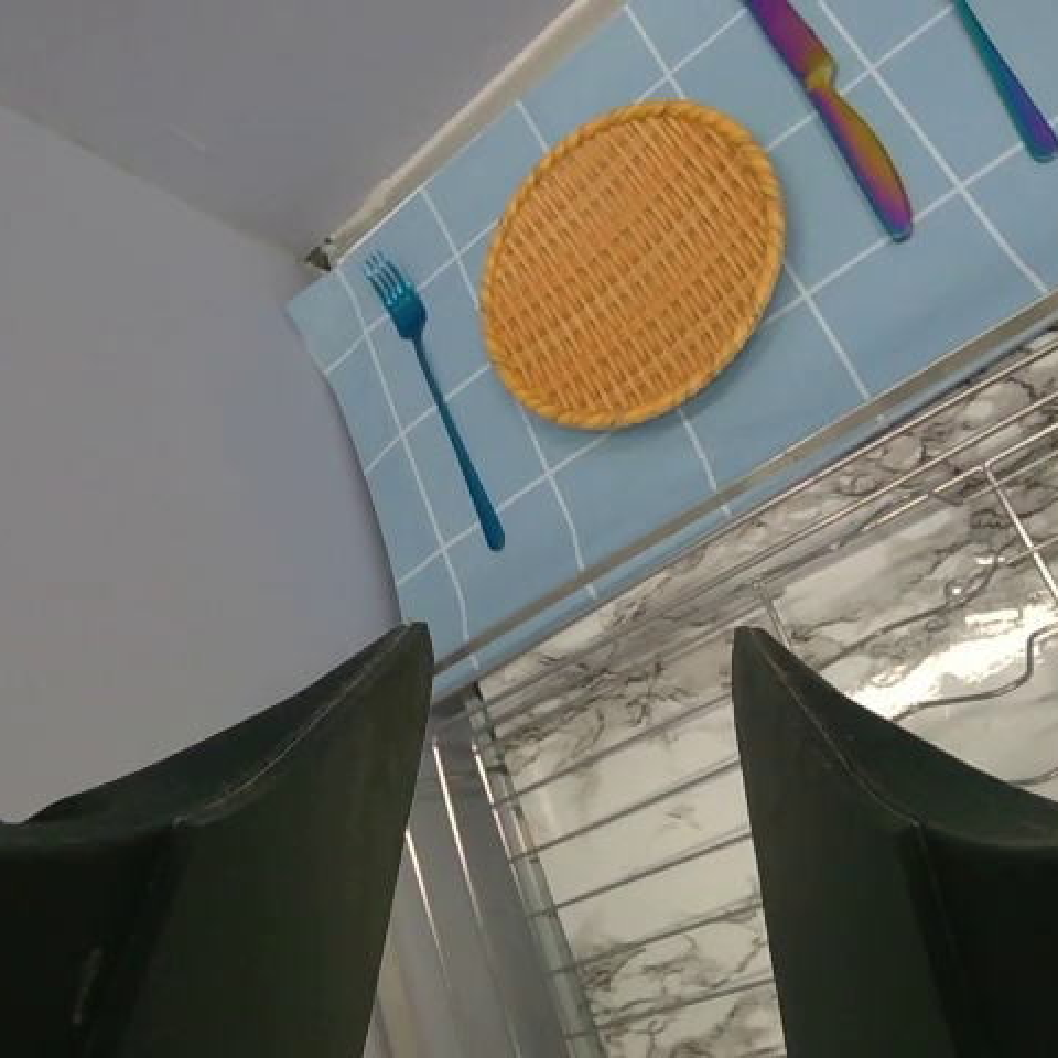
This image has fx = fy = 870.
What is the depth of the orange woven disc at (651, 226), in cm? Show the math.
True size ≈ 17.5 cm
Edges: (555, 419), (710, 109)
Size in the image = √((710 − 555)² + (419 − 109)²) = 347 px
Distance from the camera = focal length × true size / size in the image = 870 × 17.5 / 347 = 43.9 cm
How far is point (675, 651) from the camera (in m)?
0.427
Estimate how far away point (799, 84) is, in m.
0.439
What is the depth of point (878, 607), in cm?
38.2
